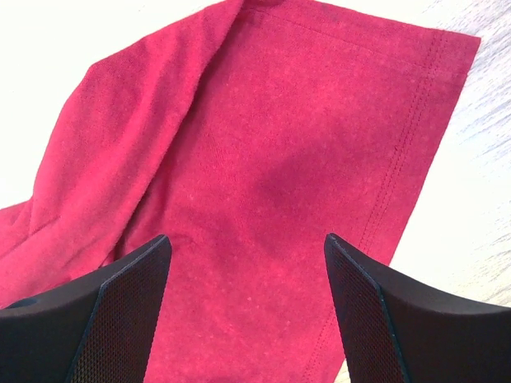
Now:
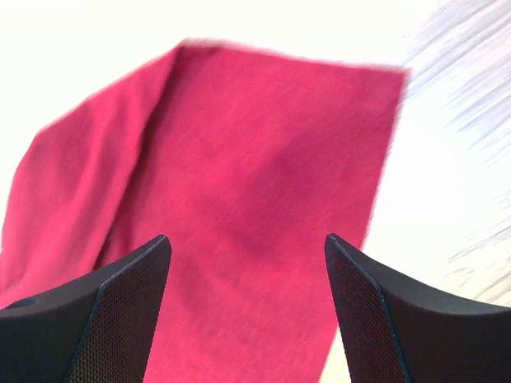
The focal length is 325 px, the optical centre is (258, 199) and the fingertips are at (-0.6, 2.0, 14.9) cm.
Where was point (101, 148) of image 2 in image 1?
[154, 90]
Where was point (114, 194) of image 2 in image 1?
[160, 142]
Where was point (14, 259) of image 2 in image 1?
[48, 201]
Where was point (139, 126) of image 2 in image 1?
[197, 71]
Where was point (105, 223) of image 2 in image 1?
[148, 172]
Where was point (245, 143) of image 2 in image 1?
[297, 105]
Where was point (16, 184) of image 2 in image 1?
[63, 117]
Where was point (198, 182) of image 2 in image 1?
[244, 140]
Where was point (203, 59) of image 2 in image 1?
[267, 9]
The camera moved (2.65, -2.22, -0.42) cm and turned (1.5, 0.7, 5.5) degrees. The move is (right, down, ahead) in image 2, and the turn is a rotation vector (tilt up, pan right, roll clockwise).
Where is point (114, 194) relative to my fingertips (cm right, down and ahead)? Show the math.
Match in image 1: (160, 142)
Lens distortion: small
Without the rotation = (160, 142) rotated by (-1.5, -0.7, -5.5) degrees = (151, 160)
Shift in x = 151 - 114 = 37 px
Pixels from centre = 151 - 258 = -107 px
Depth = (focal length * move right - pixels from centre * move ahead) / shift = (325 * 2.65 - (-107) * (-0.42)) / 37 = (861.25 - 44.94) / 37 = 816.31 / 37 = 22.1 cm
Right of the camera = (x - centre x) * depth / focal length = (114 - 258) * 22.1 / 325 = -9.8 cm
Down from the camera = (y - centre y) * depth / focal length = (194 - 199) * 22.1 / 325 = -0.3 cm
From the fingertips = (right, down, depth) - fingertips = (-9.8, -0.3, 22.1) - (-0.6, 2.0, 14.9) = (-9.2, -2.3, 7.2) cm
Between the fingers? no
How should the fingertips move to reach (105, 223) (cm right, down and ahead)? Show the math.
Match in image 1: (148, 172)
Lens distortion: small
Without the rotation = (148, 172) rotated by (-1.5, -0.7, -5.5) degrees = (142, 191)
Shift in x = 142 - 105 = 37 px
Pixels from centre = 142 - 258 = -116 px
Depth = (focal length * move right - pixels from centre * move ahead) / shift = (325 * 2.65 - (-116) * (-0.42)) / 37 = (861.25 - 48.72) / 37 = 812.53 / 37 = 22.0 cm
Right of the camera = (x - centre x) * depth / focal length = (105 - 258) * 22.0 / 325 = -10.4 cm
Down from the camera = (y - centre y) * depth / focal length = (223 - 199) * 22.0 / 325 = 1.6 cm
From the fingertips = (right, down, depth) - fingertips = (-10.4, 1.6, 22.0) - (-0.6, 2.0, 14.9) = (-9.8, -0.4, 7.1) cm
Between the fingers? no
